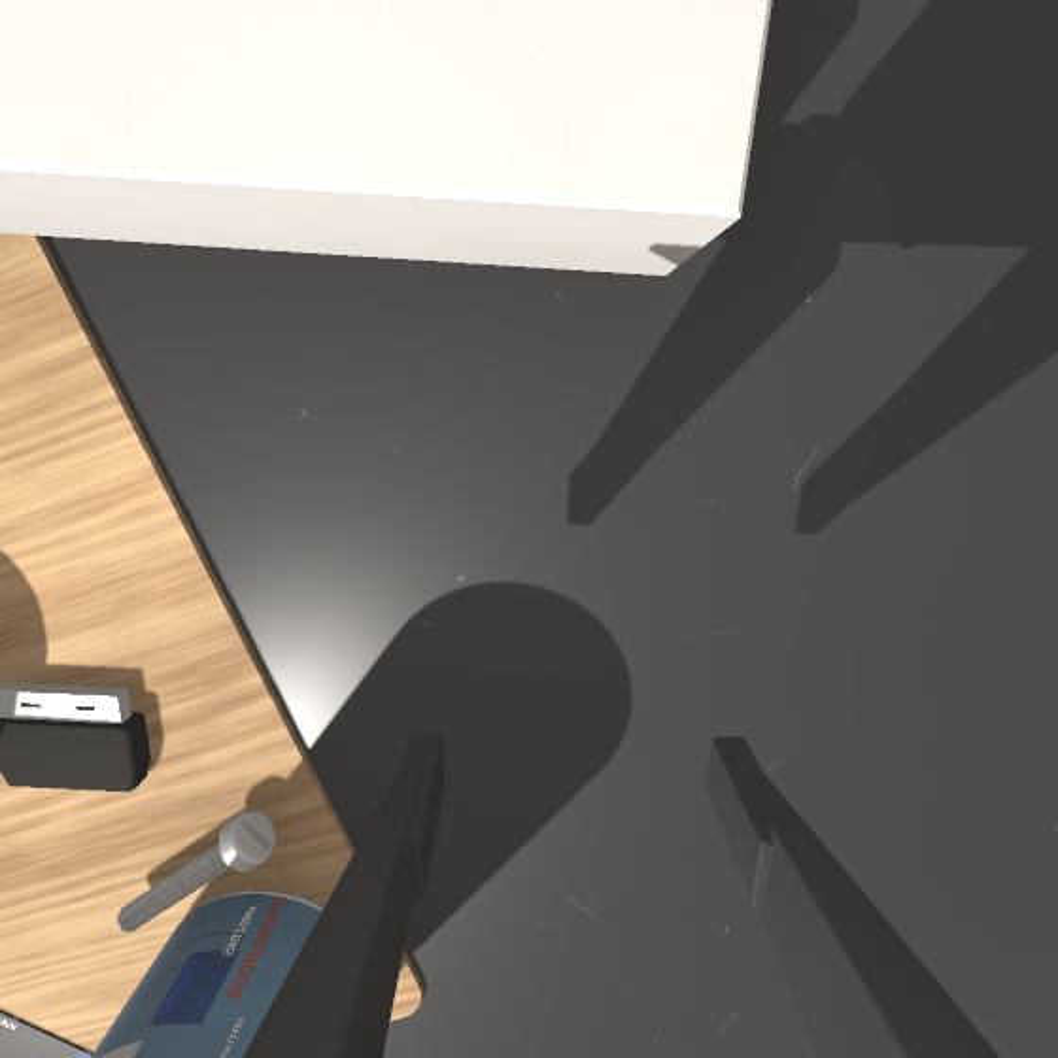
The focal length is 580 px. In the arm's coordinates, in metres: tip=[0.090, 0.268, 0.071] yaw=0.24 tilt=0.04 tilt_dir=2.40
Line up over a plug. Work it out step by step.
Plug: at (72, 737)
Spot straight below the gripper: (566, 647)
Offset right in the picture ≈ -0.135 m
Offset up in the picture ≈ -0.025 m
Picture right, in the arm's axes = (cos(yaw), sin(yaw)) = (cos(0.24), sin(0.24)) = (0.971, 0.238)
Picture up, in the arm's axes = (-sin(yaw), cos(yaw)) = (-0.238, 0.971)
Move = offset right * picture right + offset up * picture up = -0.135 * (0.971, 0.238) + (-0.025) * (-0.238, 0.971) = (-0.125, -0.056) m
Goal = tip + move = (0.090, 0.268) + (-0.125, -0.056) = (-0.035, 0.212) m
Length of the move = sqrt((-0.125)^2 + (-0.056)^2) = 0.137 m
Lined up before moving (within 0.02 m)? 0.137 >= 0.02, so no
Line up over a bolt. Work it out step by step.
Bolt: at (233, 851)
Spot straight below the gripper: (566, 647)
Offset right in the picture ≈ -0.091 m
Offset up in the picture ≈ -0.055 m
Picture right, in the arm's axes = (cos(yaw), sin(yaw)) = (cos(0.24), sin(0.24)) = (0.971, 0.238)
Picture up, in the arm's axes = (-sin(yaw), cos(yaw)) = (-0.238, 0.971)
Move = offset right * picture right + offset up * picture up = -0.091 * (0.971, 0.238) + (-0.055) * (-0.238, 0.971) = (-0.075, -0.075) m
Goal = tip + move = (0.090, 0.268) + (-0.075, -0.075) = (0.015, 0.193) m
Length of the move = sqrt((-0.075)^2 + (-0.075)^2) = 0.106 m
Lined up before moving (within 0.02 m)? 0.106 >= 0.02, so no
